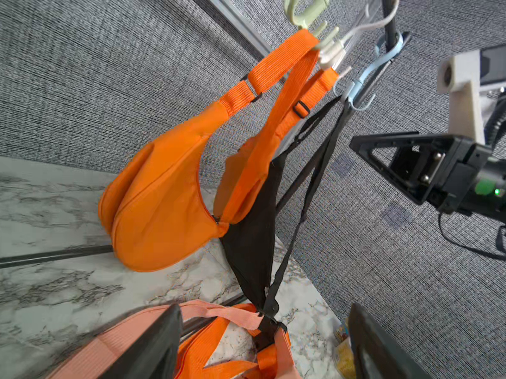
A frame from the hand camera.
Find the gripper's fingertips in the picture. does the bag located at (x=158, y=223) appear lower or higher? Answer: higher
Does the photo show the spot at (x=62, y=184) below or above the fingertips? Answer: above
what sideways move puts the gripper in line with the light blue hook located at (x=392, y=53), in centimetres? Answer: 22.2 centimetres to the right
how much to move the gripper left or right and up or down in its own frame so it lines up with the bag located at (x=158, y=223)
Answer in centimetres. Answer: 14.7 centimetres to the left; 8.6 centimetres down
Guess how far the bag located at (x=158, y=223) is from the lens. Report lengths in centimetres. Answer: roughly 30.5 centimetres
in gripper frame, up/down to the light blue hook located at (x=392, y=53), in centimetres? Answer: 12.4 centimetres up
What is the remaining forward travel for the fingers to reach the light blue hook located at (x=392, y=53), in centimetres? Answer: roughly 35.7 centimetres
